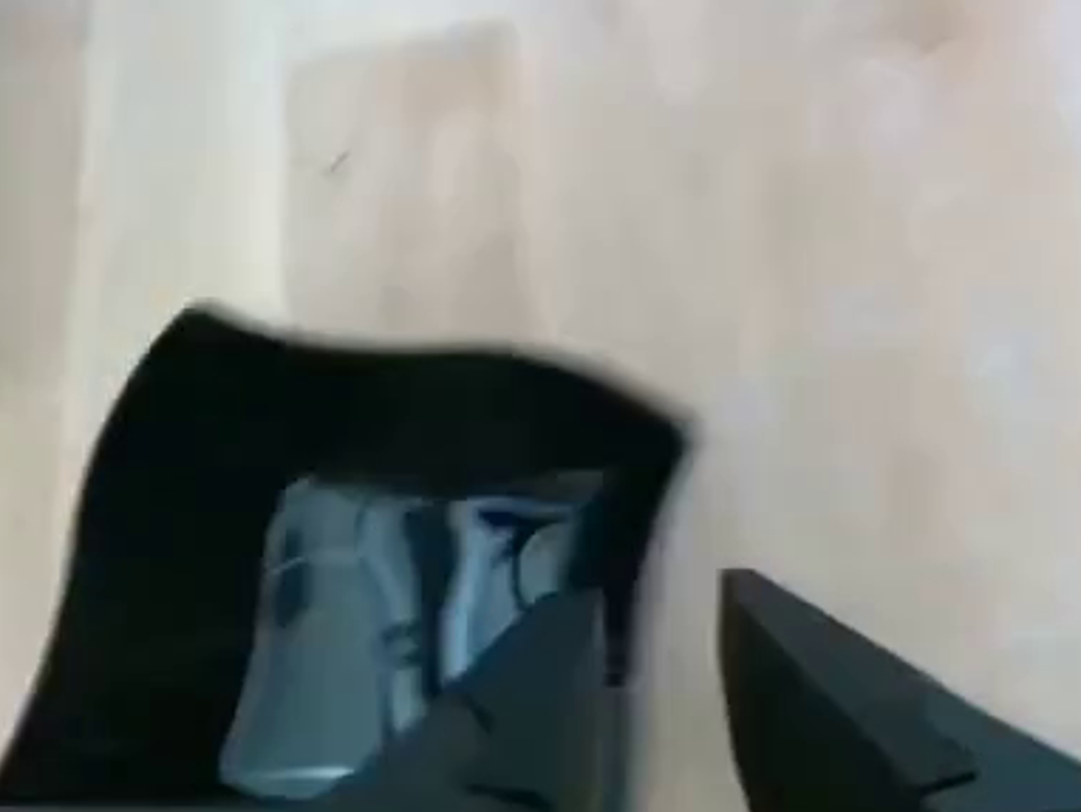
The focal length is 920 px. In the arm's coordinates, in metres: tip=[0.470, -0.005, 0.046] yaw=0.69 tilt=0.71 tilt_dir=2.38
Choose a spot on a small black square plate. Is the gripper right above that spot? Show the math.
Small black square plate: pixel (222, 575)
Spot straight below the gripper: (654, 652)
Gap right in the image ≈ -0.075 m
Gap up in the image ≈ 0.013 m
Image right, in the arm's axes = (cos(yaw), sin(yaw)) = (cos(0.69), sin(0.69)) = (0.771, 0.637)
Image up, in the arm's axes = (-sin(yaw), cos(yaw)) = (-0.637, 0.771)
Move = gap right × image right + gap up × image up = -0.075 × (0.771, 0.637) + 0.013 × (-0.637, 0.771) = (-0.066, -0.038) m
Goal = tip + move = (0.470, -0.005) + (-0.066, -0.038) = (0.404, -0.043) m
Length of the move = √((-0.066)² + (-0.038)²) = 0.076 m
Lined up (within 0.02 m)? 0.076 ≥ 0.02, so no
